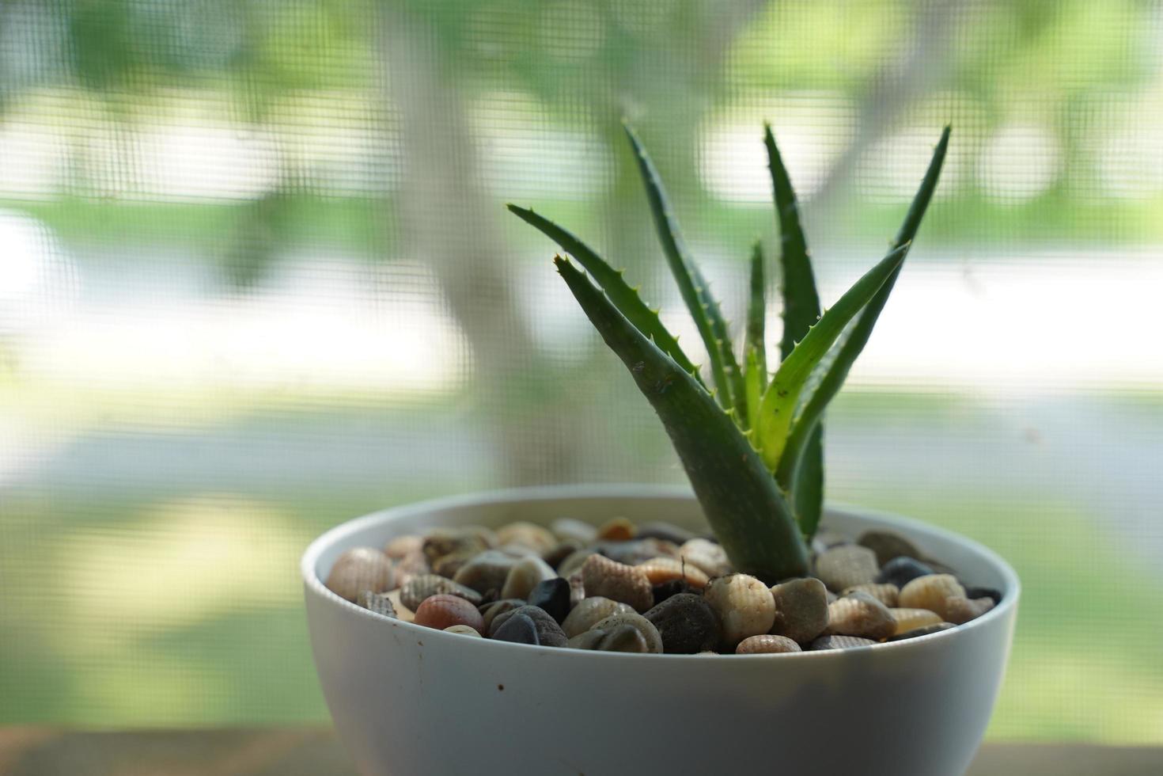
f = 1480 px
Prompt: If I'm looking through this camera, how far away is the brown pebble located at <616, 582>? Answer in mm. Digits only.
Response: 311

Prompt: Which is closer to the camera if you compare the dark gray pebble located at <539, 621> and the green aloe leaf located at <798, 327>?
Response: dark gray pebble

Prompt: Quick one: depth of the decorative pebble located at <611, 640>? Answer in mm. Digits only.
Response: 277

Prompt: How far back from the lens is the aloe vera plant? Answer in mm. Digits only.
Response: 330

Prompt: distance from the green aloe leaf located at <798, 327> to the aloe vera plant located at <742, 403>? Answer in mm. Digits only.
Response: 27

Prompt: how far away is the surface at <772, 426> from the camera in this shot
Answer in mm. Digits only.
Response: 316

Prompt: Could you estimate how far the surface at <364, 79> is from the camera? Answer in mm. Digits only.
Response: 461

